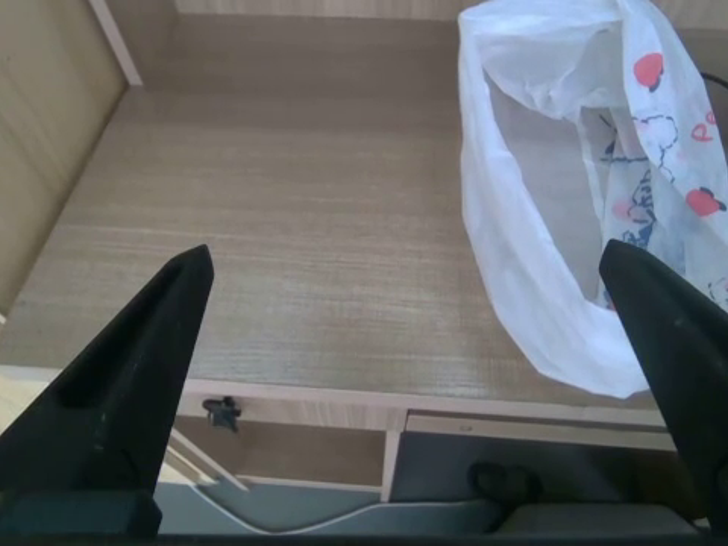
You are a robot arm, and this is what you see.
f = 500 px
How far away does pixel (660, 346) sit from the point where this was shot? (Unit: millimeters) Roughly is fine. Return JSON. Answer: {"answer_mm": 103}
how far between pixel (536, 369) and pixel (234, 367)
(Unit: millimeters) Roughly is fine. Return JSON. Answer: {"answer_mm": 213}
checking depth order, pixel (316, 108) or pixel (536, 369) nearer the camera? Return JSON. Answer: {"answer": "pixel (536, 369)"}
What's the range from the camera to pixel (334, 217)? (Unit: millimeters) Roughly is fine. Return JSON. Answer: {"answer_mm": 433}
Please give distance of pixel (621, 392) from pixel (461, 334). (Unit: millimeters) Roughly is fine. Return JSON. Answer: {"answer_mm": 109}
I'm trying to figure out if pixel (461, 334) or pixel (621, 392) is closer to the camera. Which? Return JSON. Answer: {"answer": "pixel (621, 392)"}
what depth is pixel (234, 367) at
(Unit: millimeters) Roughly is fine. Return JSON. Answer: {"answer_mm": 357}
